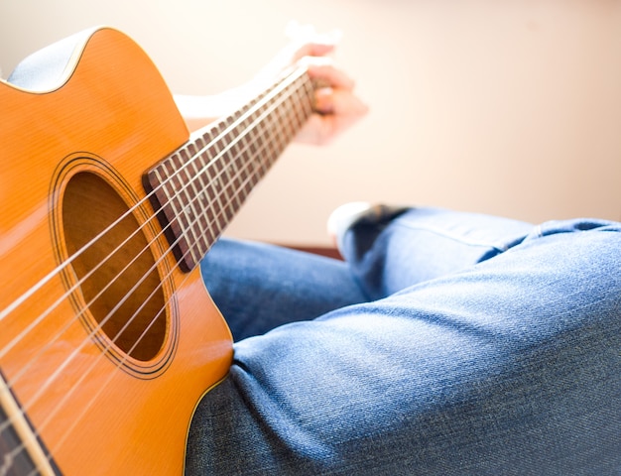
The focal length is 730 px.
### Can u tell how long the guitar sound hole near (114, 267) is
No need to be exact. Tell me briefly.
I make the guitar sound hole near (114, 267) about 0.10 m.

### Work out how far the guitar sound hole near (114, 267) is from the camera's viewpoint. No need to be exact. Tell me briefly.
The depth is 0.36 m.

